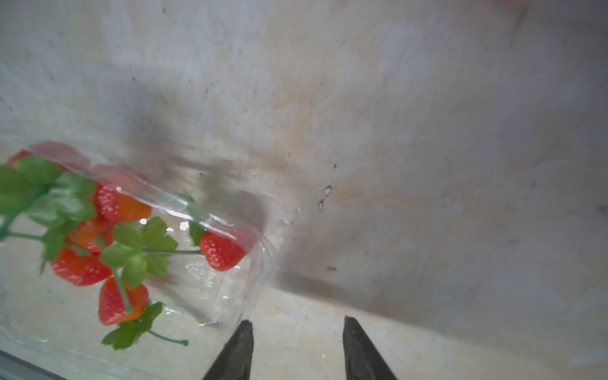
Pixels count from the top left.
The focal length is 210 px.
- depth to the surface at (387, 233): 3.5 in.
- the surface at (280, 341)/the surface at (399, 198) farther from lens: The surface at (280, 341).
- the surface at (358, 101) z distance from camera: 3.0 in.
- the surface at (319, 29) vs the surface at (82, 248) closest: The surface at (319, 29).
- the surface at (387, 233) → the surface at (439, 193) length: 0.9 in.
- camera depth of the surface at (439, 193): 3.1 in.
